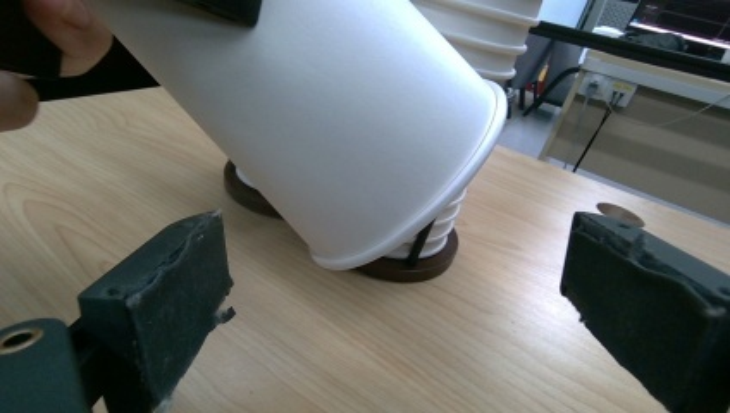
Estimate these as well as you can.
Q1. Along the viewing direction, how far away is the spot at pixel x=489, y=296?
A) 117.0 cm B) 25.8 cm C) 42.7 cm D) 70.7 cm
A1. B

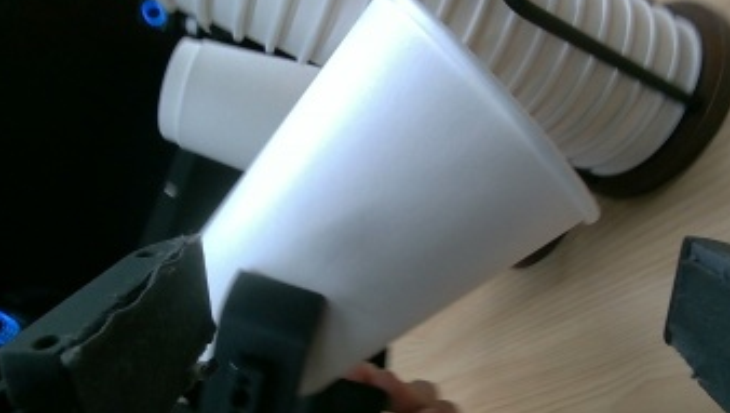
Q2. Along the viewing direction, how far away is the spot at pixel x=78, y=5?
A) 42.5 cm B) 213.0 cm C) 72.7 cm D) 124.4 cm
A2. D

